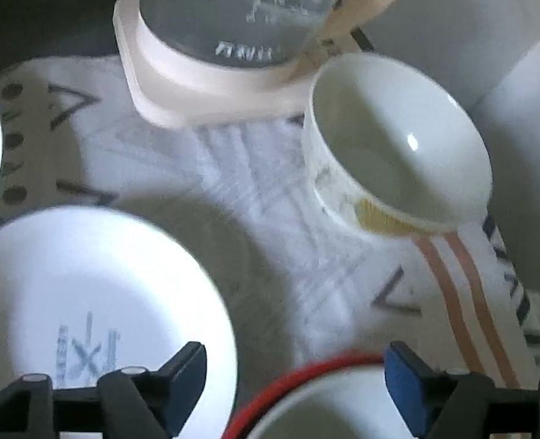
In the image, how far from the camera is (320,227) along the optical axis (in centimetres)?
33.3

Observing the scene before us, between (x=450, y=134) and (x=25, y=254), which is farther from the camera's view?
(x=450, y=134)

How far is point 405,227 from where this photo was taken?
277 mm

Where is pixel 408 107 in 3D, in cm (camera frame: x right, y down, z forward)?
(11.5, -9.5, 35.9)

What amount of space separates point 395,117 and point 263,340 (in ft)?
0.705

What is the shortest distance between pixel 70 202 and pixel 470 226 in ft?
1.071

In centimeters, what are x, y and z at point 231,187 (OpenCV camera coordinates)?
(-2.8, -2.3, 32.4)

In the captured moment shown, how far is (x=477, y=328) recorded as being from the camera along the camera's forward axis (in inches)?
13.15

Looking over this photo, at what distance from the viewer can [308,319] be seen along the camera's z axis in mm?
294

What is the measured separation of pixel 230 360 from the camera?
239 millimetres

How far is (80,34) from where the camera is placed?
34.6 cm

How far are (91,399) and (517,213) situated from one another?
1.062m

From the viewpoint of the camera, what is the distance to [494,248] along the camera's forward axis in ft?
1.223

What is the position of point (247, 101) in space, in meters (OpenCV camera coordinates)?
(-0.018, -0.090, 0.339)

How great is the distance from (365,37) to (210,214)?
0.306 meters

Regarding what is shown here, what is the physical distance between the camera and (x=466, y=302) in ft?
1.115

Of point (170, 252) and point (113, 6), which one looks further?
point (113, 6)

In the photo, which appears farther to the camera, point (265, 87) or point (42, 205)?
point (265, 87)

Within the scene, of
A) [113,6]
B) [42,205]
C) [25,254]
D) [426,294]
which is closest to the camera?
[25,254]

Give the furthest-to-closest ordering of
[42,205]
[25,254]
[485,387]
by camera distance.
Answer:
[42,205], [25,254], [485,387]

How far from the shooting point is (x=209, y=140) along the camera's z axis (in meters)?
0.337

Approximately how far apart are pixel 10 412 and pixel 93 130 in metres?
0.262

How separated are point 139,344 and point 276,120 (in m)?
0.208
